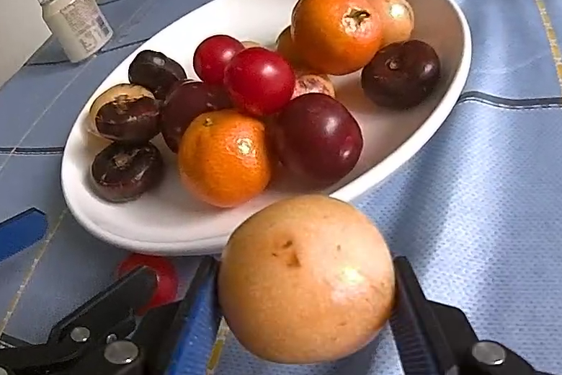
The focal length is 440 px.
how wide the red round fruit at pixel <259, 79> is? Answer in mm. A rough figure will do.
31
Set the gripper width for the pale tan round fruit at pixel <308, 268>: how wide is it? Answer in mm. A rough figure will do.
43
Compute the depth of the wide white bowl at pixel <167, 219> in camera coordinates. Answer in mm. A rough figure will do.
222
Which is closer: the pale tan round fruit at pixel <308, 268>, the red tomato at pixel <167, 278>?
pale tan round fruit
